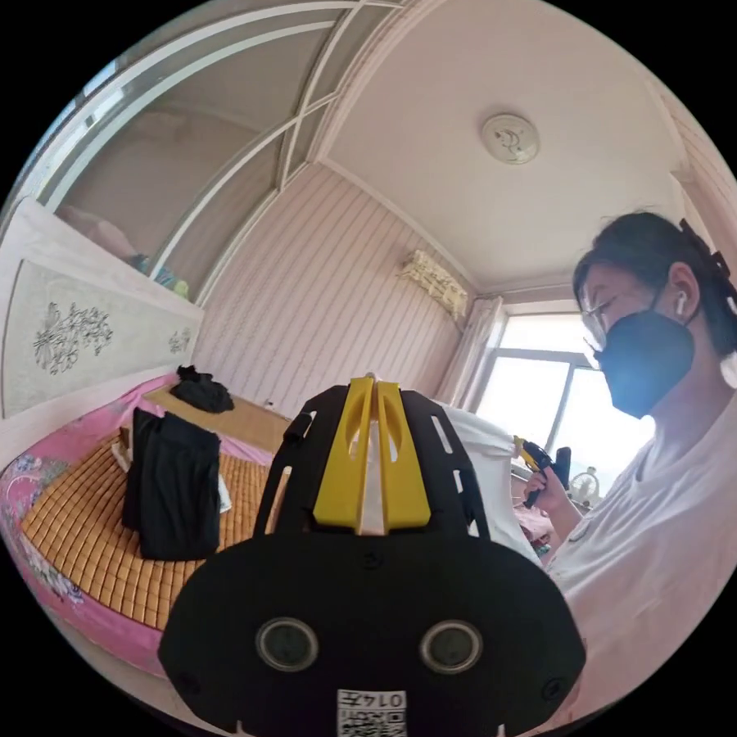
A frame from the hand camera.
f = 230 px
Need depth of the surface at (x=305, y=218) from the camera. (Unit: meters) Roughly is fine. Just the number.
2.0

Need depth of the surface at (x=518, y=273) from the camera. (Unit: meters) Roughly is fine. Just the number.
2.5

Need depth of the surface at (x=298, y=253) from the camera. (Unit: meters) Roughly is fine. Just the number.
2.1

Need depth of the surface at (x=444, y=347) from the camera. (Unit: meters) Roughly is fine. Just the number.
3.2

Need depth of the surface at (x=193, y=299) from the camera. (Unit: meters) Roughly is fine. Just the number.
1.7

